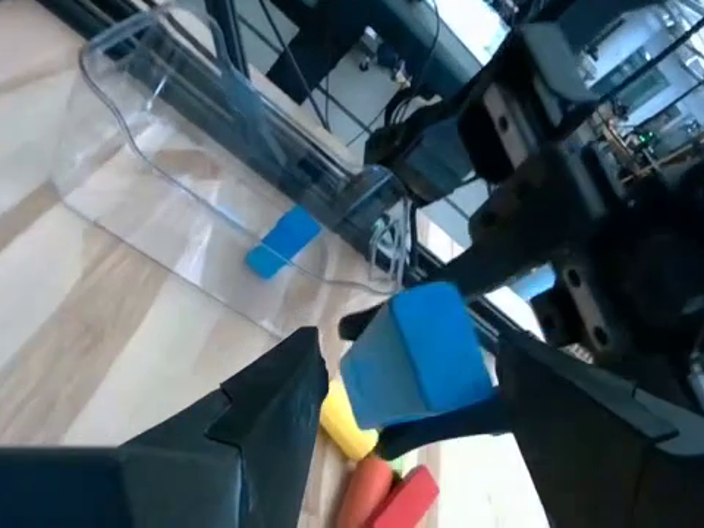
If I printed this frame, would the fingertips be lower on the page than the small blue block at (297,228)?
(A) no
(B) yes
B
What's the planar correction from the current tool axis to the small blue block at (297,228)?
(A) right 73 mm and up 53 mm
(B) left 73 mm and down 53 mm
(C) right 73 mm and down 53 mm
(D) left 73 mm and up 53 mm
B
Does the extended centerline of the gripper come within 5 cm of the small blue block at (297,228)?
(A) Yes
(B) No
B
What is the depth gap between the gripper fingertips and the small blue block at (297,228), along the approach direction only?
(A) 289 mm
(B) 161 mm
A
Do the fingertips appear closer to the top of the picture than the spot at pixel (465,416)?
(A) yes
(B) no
A
